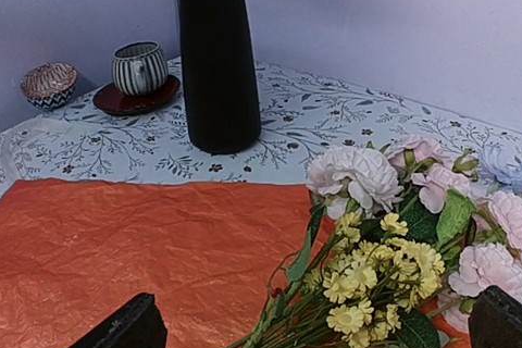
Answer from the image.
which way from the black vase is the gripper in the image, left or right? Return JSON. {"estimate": "right"}
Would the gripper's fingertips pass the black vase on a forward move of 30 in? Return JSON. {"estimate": true}
